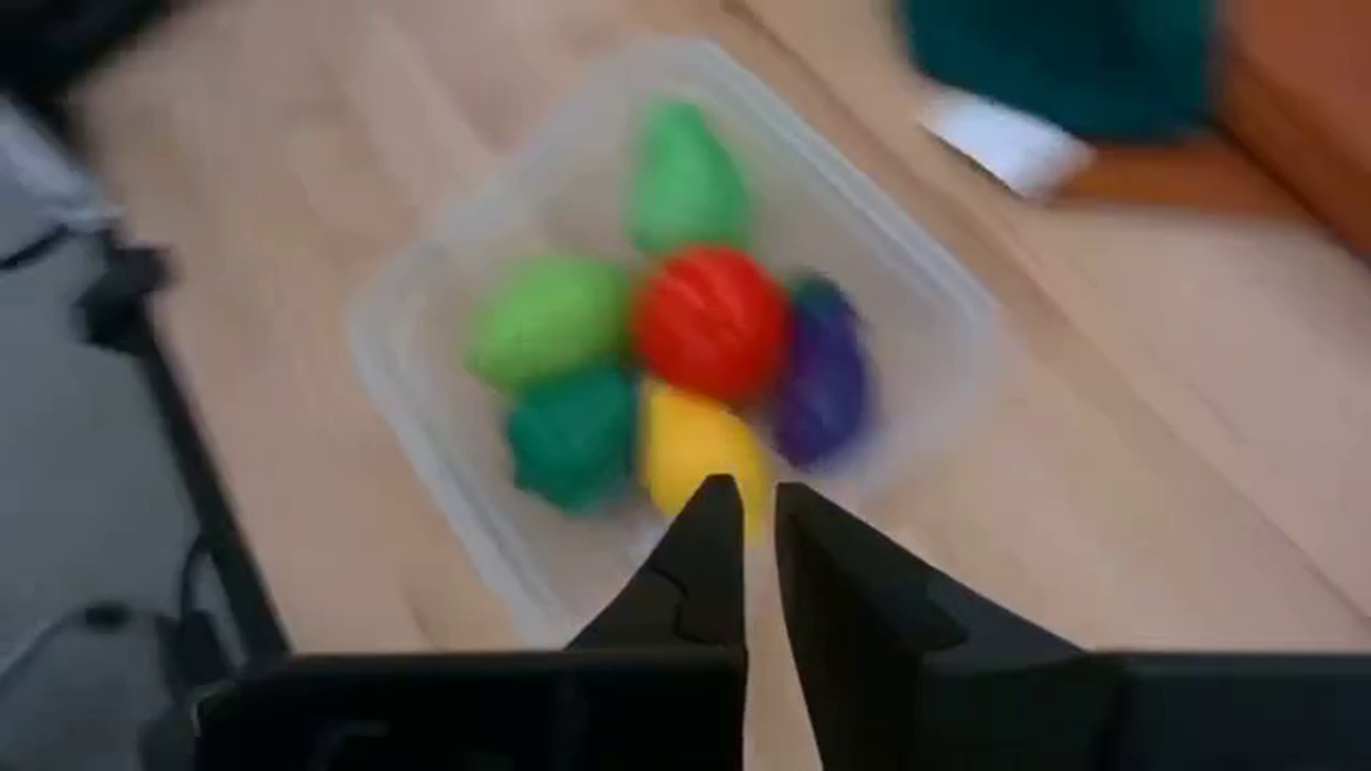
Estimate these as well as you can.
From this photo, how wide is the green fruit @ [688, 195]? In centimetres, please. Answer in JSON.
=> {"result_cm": 4.1}
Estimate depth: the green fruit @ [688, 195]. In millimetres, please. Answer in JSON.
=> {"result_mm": 252}
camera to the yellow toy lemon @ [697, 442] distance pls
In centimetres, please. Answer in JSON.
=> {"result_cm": 23.7}
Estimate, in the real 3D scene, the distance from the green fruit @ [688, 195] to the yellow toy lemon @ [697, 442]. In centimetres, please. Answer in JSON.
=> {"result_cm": 9.0}
